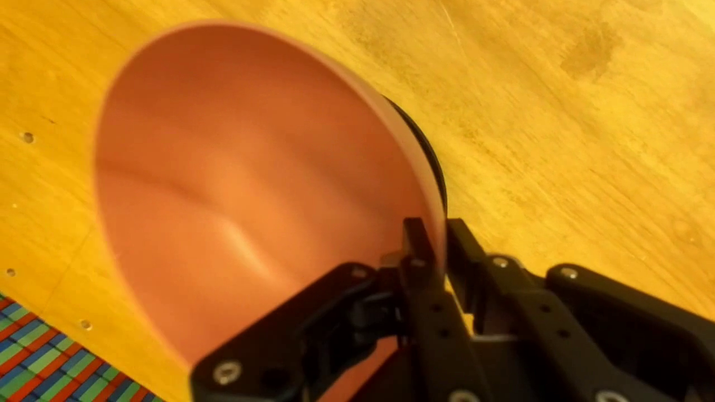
What distance is the pink bowl near (251, 151) from the camera at?
A: 32.8 centimetres
B: 10.3 centimetres
C: 15.1 centimetres
D: 22.3 centimetres
D: 22.3 centimetres
Which is the far one, the point at (439, 359) or the point at (403, 23)?
A: the point at (439, 359)
B: the point at (403, 23)
B: the point at (403, 23)
Measure how far the point at (514, 378) and the pink bowl near (251, 151) are from each other.
A: 17.7 centimetres
B: 9.6 centimetres
A: 17.7 centimetres
Of the point at (106, 302) and the point at (382, 80), which sits deeper in the scene?
A: the point at (106, 302)
B: the point at (382, 80)
A: the point at (106, 302)
Which object has the greater depth, the point at (514, 378) or the point at (553, 233)?
A: the point at (514, 378)
B: the point at (553, 233)
B: the point at (553, 233)
How far is the point at (675, 223) from me, looking through this camera?
A: 16.1 centimetres
B: 22.8 centimetres
C: 45.3 centimetres
D: 32.1 centimetres
D: 32.1 centimetres
